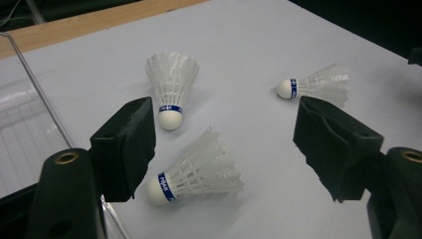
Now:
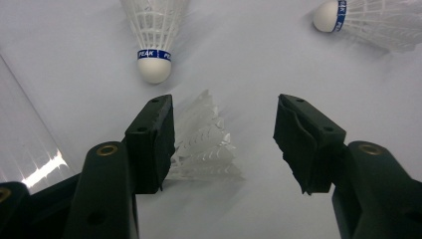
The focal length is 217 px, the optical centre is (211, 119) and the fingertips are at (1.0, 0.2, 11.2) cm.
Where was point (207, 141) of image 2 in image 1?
[213, 162]
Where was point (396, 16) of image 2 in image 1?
[326, 86]
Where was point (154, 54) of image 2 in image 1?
[172, 108]
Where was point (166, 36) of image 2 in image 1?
[180, 97]
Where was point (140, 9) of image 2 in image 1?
[165, 80]
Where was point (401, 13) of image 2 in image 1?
[328, 84]
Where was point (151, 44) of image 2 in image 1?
[170, 102]
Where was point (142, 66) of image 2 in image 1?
[162, 116]
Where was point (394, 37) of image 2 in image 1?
[329, 99]
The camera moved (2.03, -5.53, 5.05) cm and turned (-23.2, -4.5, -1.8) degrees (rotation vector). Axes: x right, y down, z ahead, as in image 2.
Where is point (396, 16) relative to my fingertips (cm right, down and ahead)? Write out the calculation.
In image 1: (326, 86)
Lens distortion: small
Corrected for the turn = (326, 86) rotated by (23.2, 4.5, 1.8) degrees = (373, -15)
Shift in y = -15 - 16 = -31 px
Pixels from centre = -15 - 119 = -134 px
Depth = (focal length * move down - pixels from centre * move ahead) / shift = (217 * (-5.53) - (-134) * 5.05) / (-31) = (-1200.01 - (-676.7)) / (-31) = -523.31 / (-31) = 16.9 cm
Right of the camera: about 14.6 cm
Down from the camera: about -8.1 cm
From the fingertips = (right, down, depth) - fingertips = (14.6, -8.1, 16.9) - (1.0, 0.2, 11.2) = (13.6, -8.3, 5.7) cm
Between the fingers? no
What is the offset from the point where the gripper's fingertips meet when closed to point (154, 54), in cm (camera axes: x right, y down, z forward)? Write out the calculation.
In image 1: (172, 108)
Lens distortion: small
Corrected for the turn = (172, 108) rotated by (23.2, 4.5, 1.8) degrees = (188, 12)
Shift in y = 12 - 54 = -42 px
Pixels from centre = 12 - 119 = -107 px
Depth = (focal length * move down - pixels from centre * move ahead) / shift = (217 * (-5.53) - (-107) * 5.05) / (-42) = (-1200.01 - (-540.35)) / (-42) = -659.66 / (-42) = 15.7 cm
Right of the camera = (x - centre x) * depth / focal length = (154 - 211) * 15.7 / 217 = -4.1 cm
Down from the camera = (y - centre y) * depth / focal length = (54 - 119) * 15.7 / 217 = -4.7 cm
From the fingertips = (right, down, depth) - fingertips = (-4.1, -4.7, 15.7) - (1.0, 0.2, 11.2) = (-5.1, -4.9, 4.5) cm
Between the fingers? no
